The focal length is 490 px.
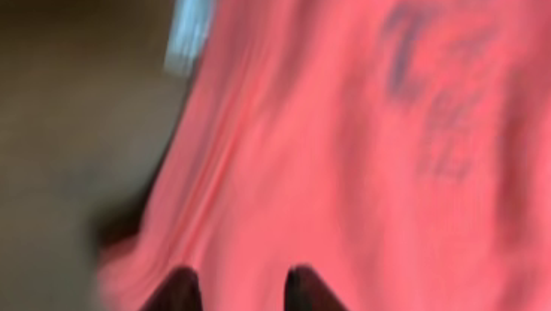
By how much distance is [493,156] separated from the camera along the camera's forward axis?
0.697ft

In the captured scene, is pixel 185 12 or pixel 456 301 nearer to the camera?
pixel 185 12

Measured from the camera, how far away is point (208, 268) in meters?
0.190

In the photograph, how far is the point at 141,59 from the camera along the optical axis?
0.559ft

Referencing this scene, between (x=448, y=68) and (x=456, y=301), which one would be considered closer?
(x=448, y=68)

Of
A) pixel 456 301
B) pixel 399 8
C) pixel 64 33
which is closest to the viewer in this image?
pixel 64 33

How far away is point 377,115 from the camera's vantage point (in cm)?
19.6

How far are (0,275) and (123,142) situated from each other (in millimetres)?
65

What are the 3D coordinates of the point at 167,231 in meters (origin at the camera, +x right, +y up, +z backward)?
(-0.041, -0.028, -0.183)

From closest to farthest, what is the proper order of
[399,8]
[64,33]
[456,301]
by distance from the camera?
[64,33] → [399,8] → [456,301]

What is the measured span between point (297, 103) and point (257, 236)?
0.054m

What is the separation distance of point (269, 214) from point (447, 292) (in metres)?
0.089

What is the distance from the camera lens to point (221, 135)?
0.597 ft

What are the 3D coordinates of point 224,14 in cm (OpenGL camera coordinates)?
(-1.9, 5.2, -17.5)

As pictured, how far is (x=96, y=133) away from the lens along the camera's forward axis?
0.561ft

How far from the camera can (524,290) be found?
228 millimetres

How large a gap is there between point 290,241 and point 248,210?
2.2 cm

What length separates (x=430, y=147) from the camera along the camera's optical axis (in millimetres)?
204

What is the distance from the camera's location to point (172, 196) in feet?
0.596

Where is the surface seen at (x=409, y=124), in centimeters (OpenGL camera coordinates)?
(5.4, 1.3, -20.0)

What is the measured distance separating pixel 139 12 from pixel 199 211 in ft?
0.251

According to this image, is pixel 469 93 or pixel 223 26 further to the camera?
pixel 469 93

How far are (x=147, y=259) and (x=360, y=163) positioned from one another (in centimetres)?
9.1
